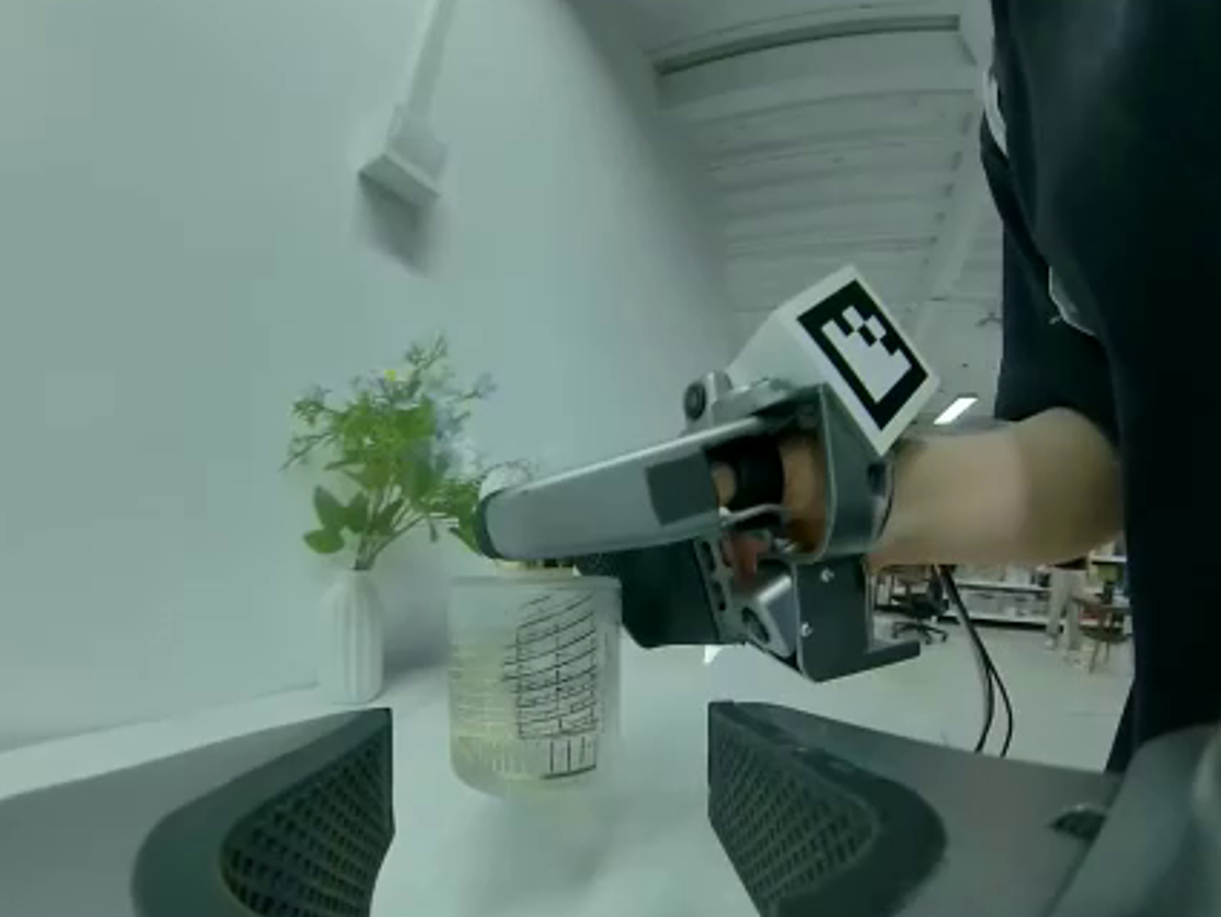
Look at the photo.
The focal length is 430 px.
Query: is the bottle over 6 inches wide
Result: No.
Query: In this picture, how far from the camera is the bottle? Roughly is fine.
Result: Approx. 5 inches.
